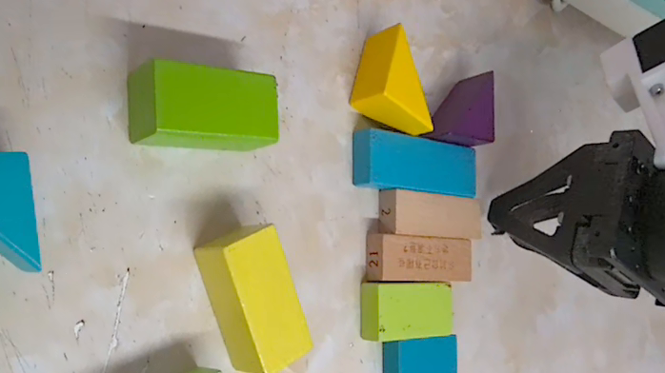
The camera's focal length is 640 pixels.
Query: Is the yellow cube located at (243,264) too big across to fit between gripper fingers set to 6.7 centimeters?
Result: no
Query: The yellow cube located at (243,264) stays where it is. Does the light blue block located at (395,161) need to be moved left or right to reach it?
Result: left
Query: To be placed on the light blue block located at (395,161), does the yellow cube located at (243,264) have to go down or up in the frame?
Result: up
